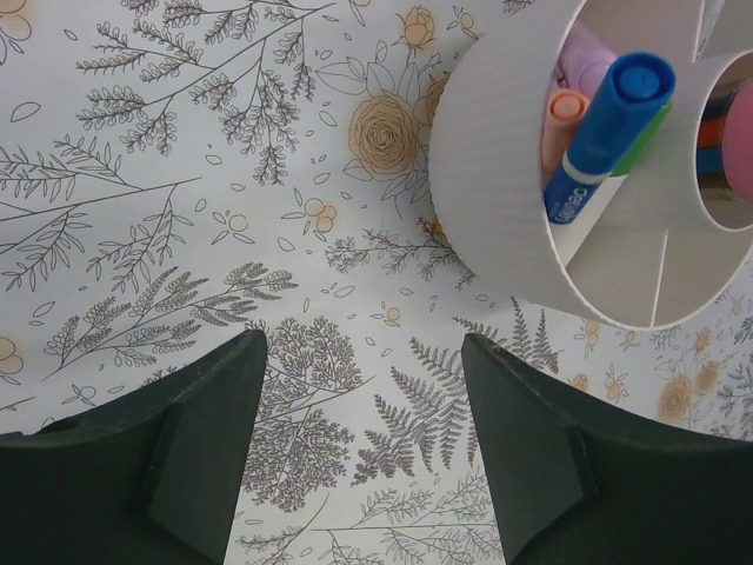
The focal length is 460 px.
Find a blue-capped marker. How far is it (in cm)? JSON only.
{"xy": [637, 88], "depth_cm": 11.6}
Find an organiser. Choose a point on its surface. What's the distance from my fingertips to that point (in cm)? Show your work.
Where the fingertips would meet: pixel (363, 342), depth: about 14.9 cm
Organiser: pixel (647, 258), depth: about 20.1 cm
Forward = object depth - fingertip depth = 20.1 - 14.9 = 5.2 cm
Right of the fingertips: about 12.4 cm
Down from the fingertips: about -3.0 cm
Distance = sqrt(forward^2 + right^2 + down^2) = sqrt(5.2^2 + 12.4^2 + (-3.0)^2) = 13.8 cm
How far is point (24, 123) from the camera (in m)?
0.172
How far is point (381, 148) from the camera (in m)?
0.232
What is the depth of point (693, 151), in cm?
14.8
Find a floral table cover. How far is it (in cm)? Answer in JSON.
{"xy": [213, 159], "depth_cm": 20.1}
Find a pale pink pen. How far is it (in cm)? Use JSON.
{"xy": [586, 59], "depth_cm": 15.6}
